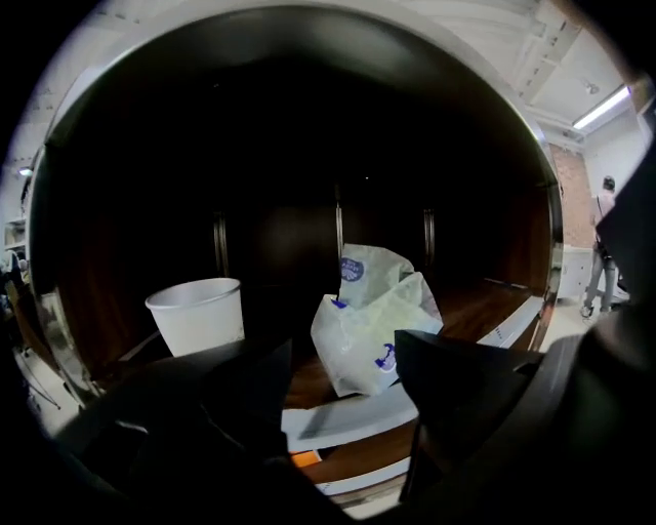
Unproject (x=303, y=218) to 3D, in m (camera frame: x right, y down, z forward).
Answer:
(-0.084, -0.111, 0.414)

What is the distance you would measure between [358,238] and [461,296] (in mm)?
303

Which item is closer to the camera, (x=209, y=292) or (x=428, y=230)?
(x=209, y=292)

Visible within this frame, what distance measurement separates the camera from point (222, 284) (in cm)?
11.5

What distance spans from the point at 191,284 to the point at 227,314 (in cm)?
5.9

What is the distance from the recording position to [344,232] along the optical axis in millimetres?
440

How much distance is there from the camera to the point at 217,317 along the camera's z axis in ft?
0.267

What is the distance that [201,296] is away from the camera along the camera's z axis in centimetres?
10.5

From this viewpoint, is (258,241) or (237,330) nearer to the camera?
(237,330)

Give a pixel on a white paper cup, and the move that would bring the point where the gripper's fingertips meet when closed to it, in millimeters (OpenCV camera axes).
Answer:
[198, 314], offset (-86, -21, -41)

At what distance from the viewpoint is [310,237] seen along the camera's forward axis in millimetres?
423

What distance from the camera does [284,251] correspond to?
16.25 inches

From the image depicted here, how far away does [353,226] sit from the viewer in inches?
17.45

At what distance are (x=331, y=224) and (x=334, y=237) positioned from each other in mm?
39

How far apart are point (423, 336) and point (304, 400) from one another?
0.108 meters

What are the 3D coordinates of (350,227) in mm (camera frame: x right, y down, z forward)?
(46, -92, 441)

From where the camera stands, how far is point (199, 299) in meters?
0.102
